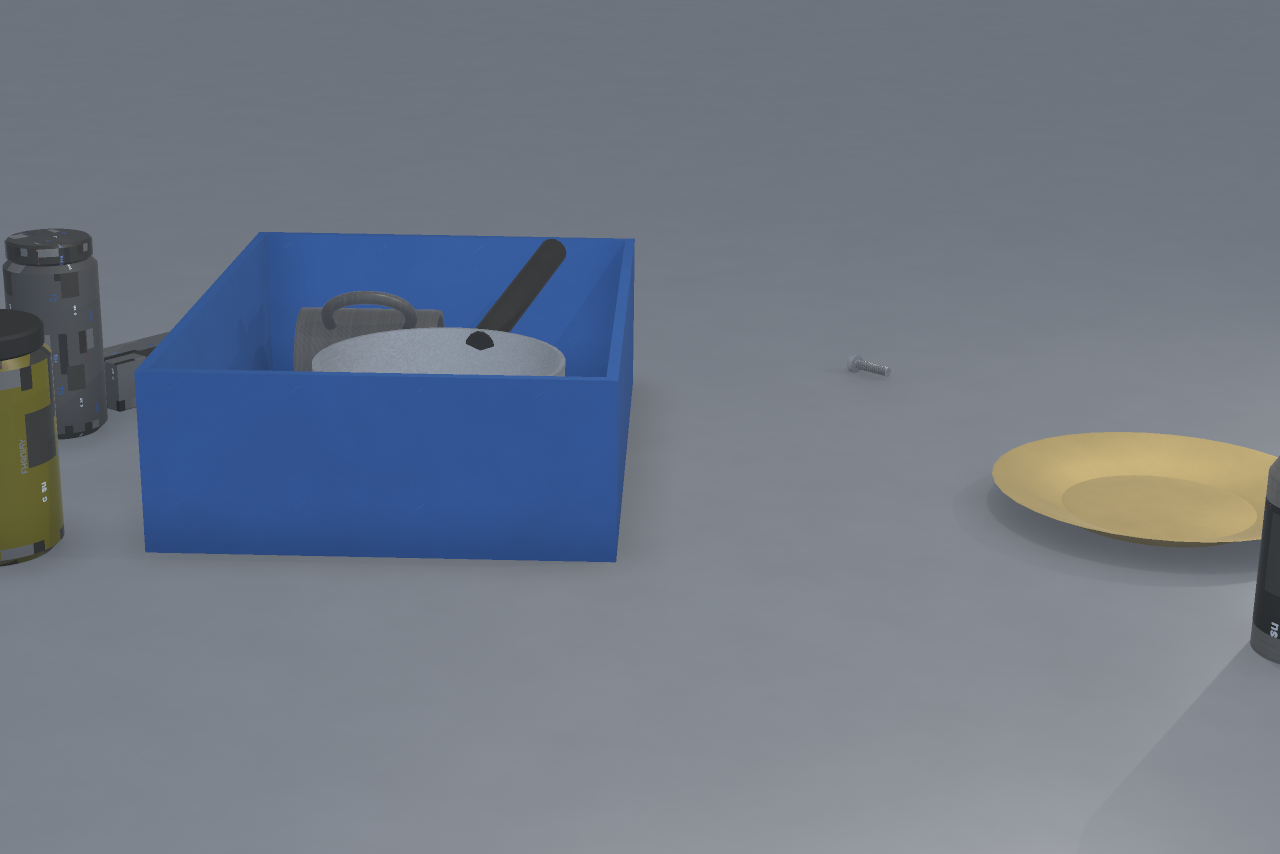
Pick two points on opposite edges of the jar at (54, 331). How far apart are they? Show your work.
Physical span ~ 15.3 cm
Edges: (47, 229), (62, 438)
Apparent span = sqrt((62 - 47)**2 + (438 - 229)**2) = 210 px
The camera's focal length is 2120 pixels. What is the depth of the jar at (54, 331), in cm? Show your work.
Distance = focal length * physical span / apparent span = 2120 * 15.3 / 210 = 154.5 cm
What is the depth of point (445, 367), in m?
1.514
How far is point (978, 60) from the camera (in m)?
3.569
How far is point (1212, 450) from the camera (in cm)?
152.4
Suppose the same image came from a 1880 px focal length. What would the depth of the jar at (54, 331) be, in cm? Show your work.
Distance = focal length * physical span / apparent span = 1880 * 15.3 / 210 = 137.0 cm
